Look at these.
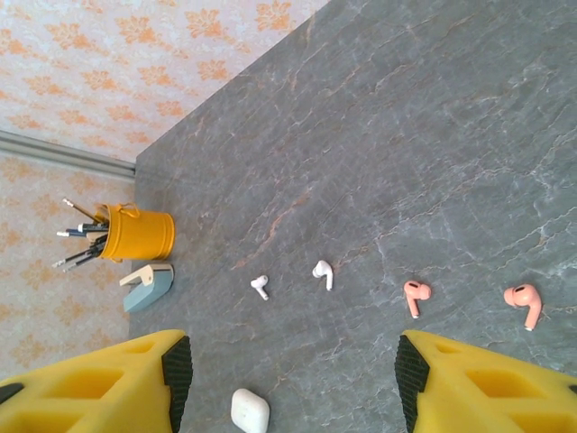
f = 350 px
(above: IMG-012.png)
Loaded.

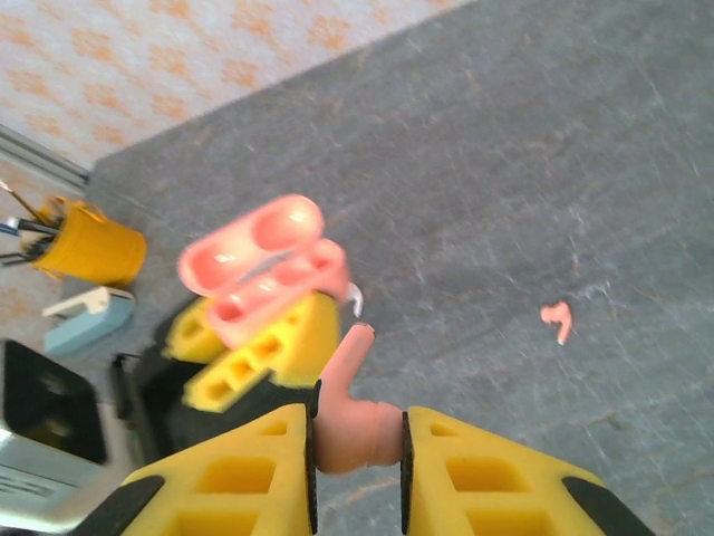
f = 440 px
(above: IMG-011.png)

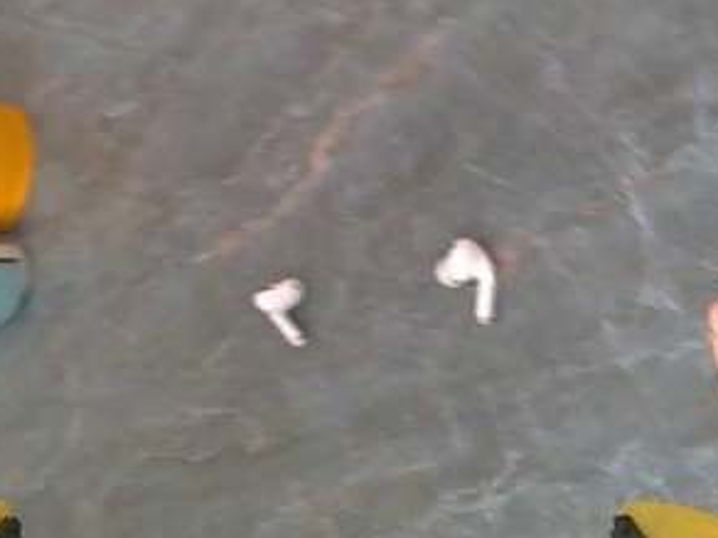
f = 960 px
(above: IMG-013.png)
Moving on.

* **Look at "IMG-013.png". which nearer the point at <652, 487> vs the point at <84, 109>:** the point at <652, 487>
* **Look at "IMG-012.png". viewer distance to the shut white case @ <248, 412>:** 42.1cm
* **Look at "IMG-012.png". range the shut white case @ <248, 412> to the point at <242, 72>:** 49.4cm
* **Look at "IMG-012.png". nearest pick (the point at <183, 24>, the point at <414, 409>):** the point at <414, 409>
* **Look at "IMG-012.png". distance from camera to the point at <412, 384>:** 8.2cm
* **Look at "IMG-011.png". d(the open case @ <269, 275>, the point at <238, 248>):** 1.7cm
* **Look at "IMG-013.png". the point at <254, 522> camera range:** 46.7cm
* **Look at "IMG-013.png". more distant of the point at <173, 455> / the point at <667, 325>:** the point at <173, 455>
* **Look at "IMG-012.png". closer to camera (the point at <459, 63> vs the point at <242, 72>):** the point at <459, 63>
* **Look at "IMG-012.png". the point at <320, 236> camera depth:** 41.0cm
